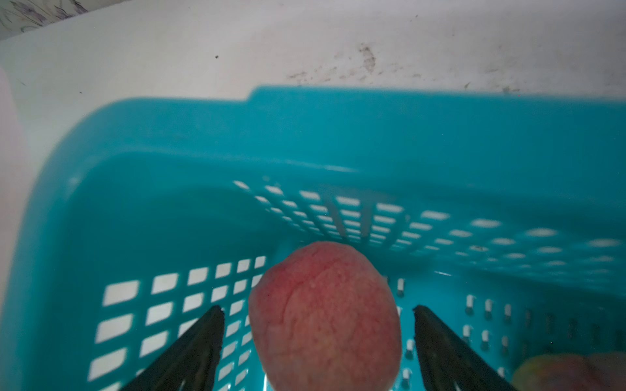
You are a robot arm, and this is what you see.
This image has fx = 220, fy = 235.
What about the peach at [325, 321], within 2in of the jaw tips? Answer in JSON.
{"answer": true}
